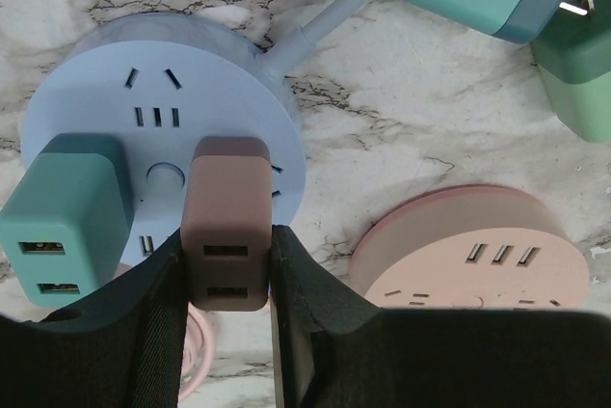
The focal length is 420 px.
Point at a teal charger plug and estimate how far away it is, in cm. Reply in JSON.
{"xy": [66, 215], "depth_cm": 11.6}
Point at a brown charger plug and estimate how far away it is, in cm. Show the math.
Position in the image: (226, 196)
Endpoints: (226, 151), (226, 310)
Span in the image = 310 − 151 = 159 px
True span ≈ 5.0 cm
Distance from the camera = focal length × true span / span in the image = 420 × 5.0 / 159 = 13.2 cm
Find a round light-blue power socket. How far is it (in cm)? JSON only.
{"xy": [158, 90], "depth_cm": 13.8}
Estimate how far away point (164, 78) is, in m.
0.14
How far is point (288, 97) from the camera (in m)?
0.16
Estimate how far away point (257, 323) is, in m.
0.27
